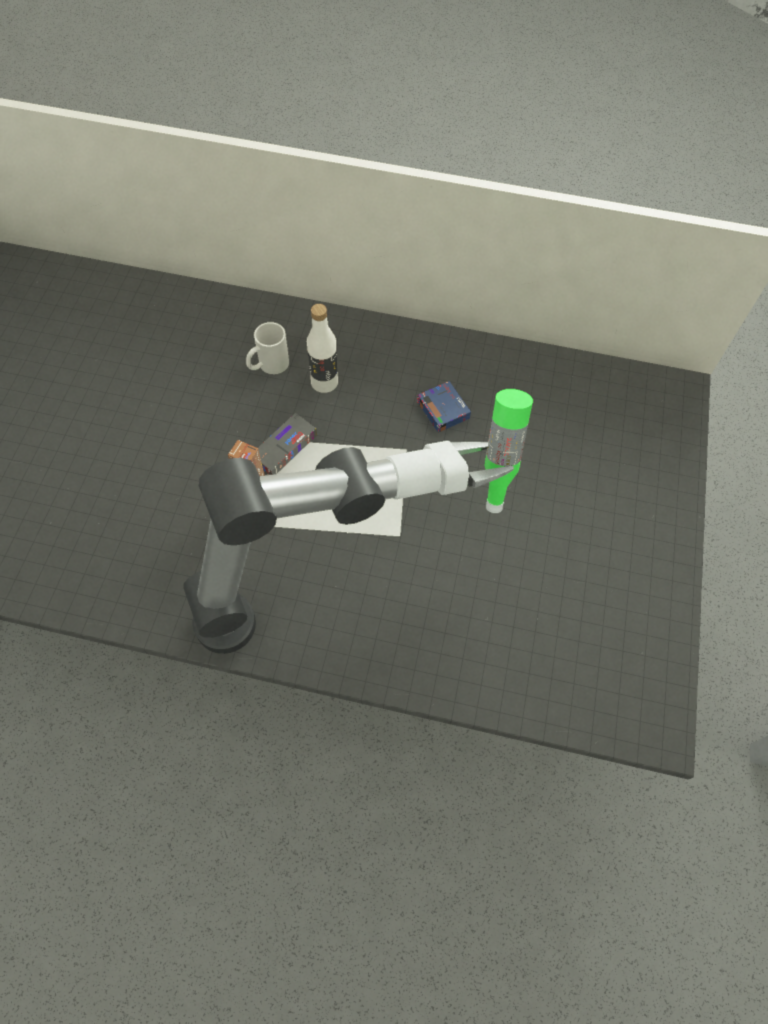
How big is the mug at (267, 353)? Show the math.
Physical size: about 10.5 cm
Edges: (267, 323), (267, 372)
Size in the image = 372 - 323 = 49 px
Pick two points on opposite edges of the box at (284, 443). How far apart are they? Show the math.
Physical size: about 6.7 cm
Edges: (274, 433), (295, 455)
Size in the image = sqrt((295 - 274)^2 + (455 - 433)^2) = 30 px
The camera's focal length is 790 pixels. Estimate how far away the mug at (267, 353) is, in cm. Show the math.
Depth = focal length * physical size / size in the image = 790 * 10.5 / 49 = 169.3 cm
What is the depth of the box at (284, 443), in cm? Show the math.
Depth = focal length * physical size / size in the image = 790 * 6.7 / 30 = 176.4 cm
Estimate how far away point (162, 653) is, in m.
1.465
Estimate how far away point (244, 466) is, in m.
1.122
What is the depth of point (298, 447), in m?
1.654
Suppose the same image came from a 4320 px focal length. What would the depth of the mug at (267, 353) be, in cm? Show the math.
Depth = focal length * physical size / size in the image = 4320 * 10.5 / 49 = 925.7 cm
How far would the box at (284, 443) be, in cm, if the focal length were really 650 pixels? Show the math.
Depth = focal length * physical size / size in the image = 650 * 6.7 / 30 = 145.2 cm
